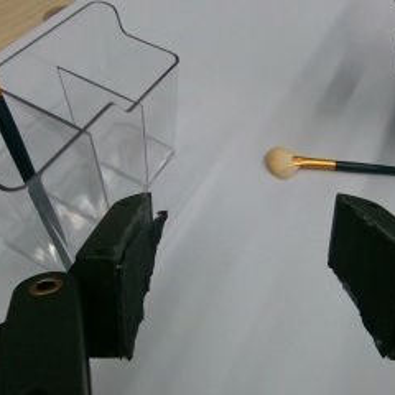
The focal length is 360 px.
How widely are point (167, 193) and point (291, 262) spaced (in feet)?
0.33

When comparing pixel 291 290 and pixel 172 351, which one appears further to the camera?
pixel 291 290

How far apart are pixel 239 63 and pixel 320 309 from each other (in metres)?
0.24

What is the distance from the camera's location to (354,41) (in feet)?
1.27

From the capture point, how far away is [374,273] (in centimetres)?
7.8

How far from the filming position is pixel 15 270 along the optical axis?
22.6 cm

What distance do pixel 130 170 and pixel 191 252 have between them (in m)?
0.07

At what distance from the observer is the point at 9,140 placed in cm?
18.0

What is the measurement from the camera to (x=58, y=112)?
0.23m

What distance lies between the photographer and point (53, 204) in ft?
0.54

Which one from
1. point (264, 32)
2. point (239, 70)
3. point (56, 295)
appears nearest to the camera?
point (56, 295)

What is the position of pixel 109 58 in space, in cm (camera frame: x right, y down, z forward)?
(-5.8, -9.2, 23.8)

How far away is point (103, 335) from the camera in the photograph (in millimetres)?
73

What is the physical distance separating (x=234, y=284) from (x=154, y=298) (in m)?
0.05

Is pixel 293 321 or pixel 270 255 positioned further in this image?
pixel 270 255

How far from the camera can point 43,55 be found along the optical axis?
0.20 metres

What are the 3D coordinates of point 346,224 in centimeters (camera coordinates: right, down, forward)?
(3.9, 0.7, 9.1)

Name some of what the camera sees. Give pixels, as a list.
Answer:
- clear plastic organiser [40,149]
